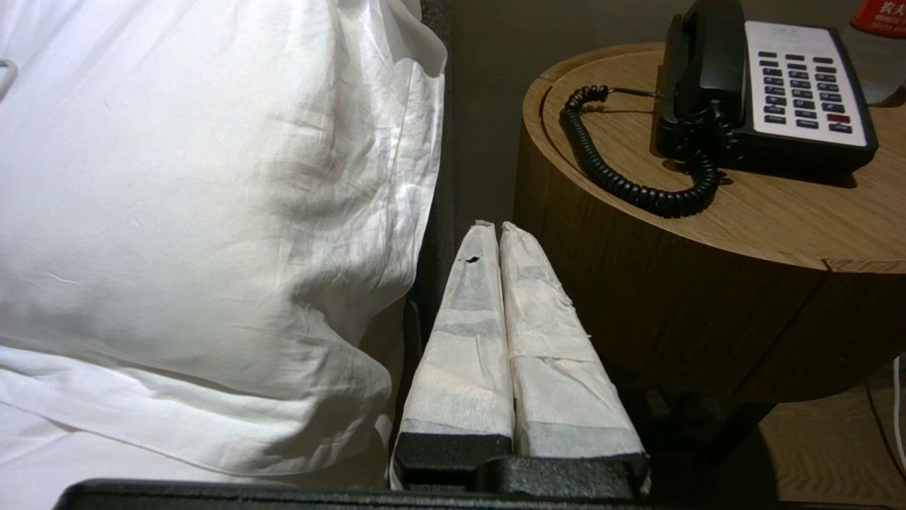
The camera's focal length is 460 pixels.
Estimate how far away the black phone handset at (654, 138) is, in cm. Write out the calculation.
Physical size: about 13.9 cm
Edges: (595, 183), (744, 72)
Size in the image = sqrt((744 - 595)^2 + (183 - 72)^2) = 186 px
Distance from the camera = focal length * physical size / size in the image = 460 * 13.9 / 186 = 34.4 cm
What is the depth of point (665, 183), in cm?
37.0
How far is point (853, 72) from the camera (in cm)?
37.7
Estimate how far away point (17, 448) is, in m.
0.237
